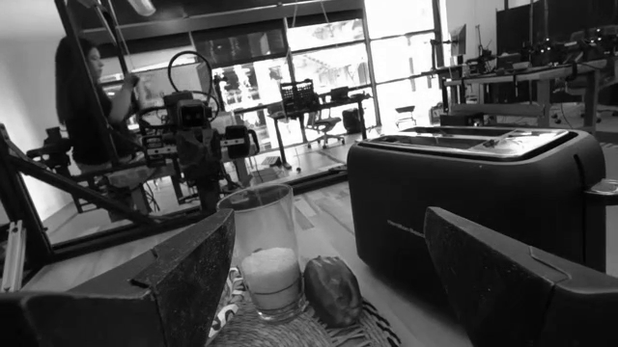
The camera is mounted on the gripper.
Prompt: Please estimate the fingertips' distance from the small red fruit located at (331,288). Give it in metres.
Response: Approximately 0.238 m

